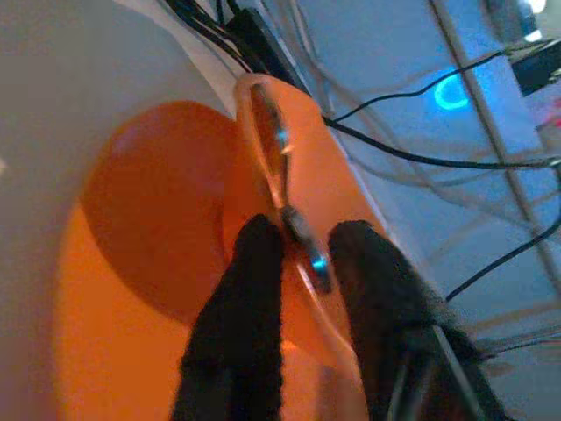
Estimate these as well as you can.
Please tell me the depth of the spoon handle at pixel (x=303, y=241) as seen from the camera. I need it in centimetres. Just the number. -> 9.8
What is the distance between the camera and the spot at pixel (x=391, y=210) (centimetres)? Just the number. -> 49.8
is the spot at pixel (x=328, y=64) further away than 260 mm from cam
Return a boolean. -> True
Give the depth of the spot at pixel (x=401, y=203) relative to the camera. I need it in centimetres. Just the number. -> 48.9
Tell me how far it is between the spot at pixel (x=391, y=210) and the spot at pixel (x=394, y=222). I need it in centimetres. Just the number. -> 1.8
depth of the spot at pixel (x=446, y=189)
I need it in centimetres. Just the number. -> 46.1
